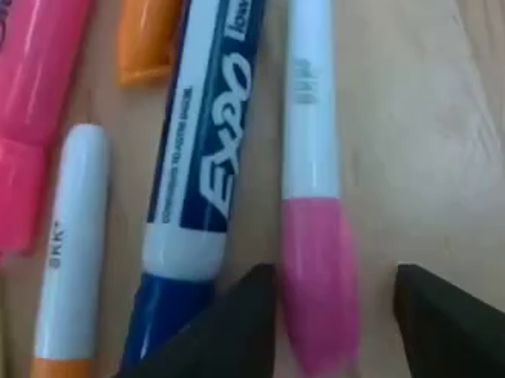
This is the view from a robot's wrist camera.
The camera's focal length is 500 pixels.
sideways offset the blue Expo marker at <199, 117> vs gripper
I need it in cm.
left by 3

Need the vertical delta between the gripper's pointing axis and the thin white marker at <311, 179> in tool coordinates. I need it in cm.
up by 2

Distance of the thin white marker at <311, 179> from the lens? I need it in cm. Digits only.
10

